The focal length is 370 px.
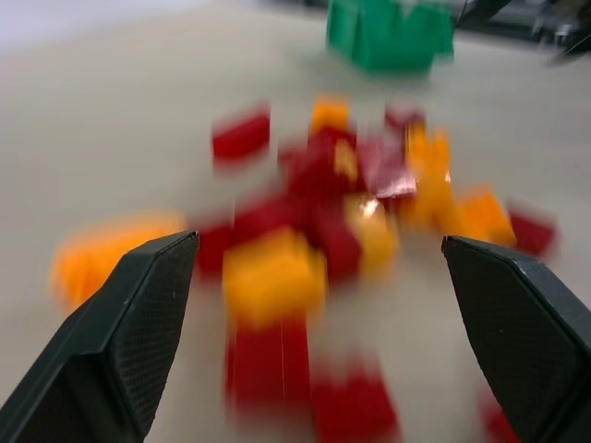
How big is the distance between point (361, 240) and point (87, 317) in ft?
0.449

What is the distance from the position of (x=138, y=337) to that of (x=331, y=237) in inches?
4.75

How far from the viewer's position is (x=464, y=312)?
0.301 ft

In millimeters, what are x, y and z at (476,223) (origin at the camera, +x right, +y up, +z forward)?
(103, -1, 205)

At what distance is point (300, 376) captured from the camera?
0.431 feet

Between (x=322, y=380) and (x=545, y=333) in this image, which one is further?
(x=322, y=380)

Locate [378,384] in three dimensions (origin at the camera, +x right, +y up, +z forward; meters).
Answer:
(0.030, -0.059, 0.132)

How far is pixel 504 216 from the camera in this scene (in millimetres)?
206

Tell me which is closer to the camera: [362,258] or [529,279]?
[529,279]

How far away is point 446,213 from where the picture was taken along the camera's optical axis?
0.702 feet

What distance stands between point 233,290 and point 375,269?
7.6cm

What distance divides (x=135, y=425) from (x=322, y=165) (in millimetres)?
168

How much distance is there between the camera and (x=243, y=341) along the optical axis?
139mm

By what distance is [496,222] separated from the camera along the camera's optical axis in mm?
204

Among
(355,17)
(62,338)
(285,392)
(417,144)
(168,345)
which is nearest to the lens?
(62,338)

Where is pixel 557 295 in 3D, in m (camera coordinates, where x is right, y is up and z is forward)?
(0.048, -0.013, 0.065)

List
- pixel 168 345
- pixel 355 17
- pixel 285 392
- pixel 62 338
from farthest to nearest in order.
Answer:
1. pixel 355 17
2. pixel 285 392
3. pixel 168 345
4. pixel 62 338

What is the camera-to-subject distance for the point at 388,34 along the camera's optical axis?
44.5cm

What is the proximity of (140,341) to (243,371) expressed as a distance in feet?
0.238

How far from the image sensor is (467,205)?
0.213 meters

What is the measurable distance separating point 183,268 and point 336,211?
115mm

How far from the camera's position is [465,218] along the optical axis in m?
0.209

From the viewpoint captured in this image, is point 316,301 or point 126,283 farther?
point 316,301
